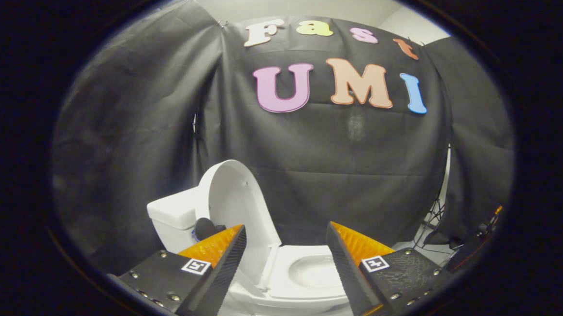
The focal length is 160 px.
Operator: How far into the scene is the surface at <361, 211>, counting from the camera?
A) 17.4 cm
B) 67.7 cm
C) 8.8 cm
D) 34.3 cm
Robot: B)
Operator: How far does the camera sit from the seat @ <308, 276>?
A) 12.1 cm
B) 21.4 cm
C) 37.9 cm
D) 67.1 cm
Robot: C)
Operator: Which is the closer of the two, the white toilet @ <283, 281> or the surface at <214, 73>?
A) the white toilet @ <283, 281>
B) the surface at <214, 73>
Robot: A)
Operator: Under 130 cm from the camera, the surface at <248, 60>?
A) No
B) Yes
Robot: B)
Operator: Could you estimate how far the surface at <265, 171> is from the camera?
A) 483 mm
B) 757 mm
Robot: B)
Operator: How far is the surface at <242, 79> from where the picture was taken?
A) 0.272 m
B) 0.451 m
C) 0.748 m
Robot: C)
